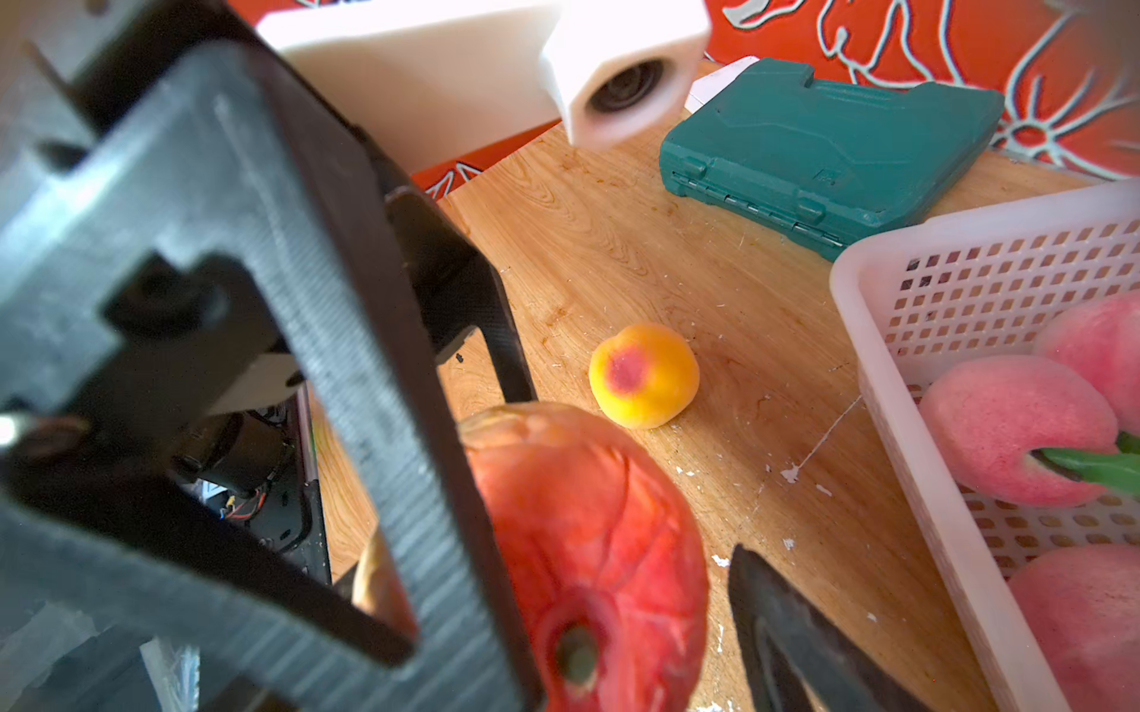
From the lens, the pale pink basket seen at (947, 290) is about twenty-five centimetres away.
The peach seen at (643, 364) appears at a camera distance of twenty-eight centimetres.
For the peach seen at (643, 364), the width is eight centimetres.
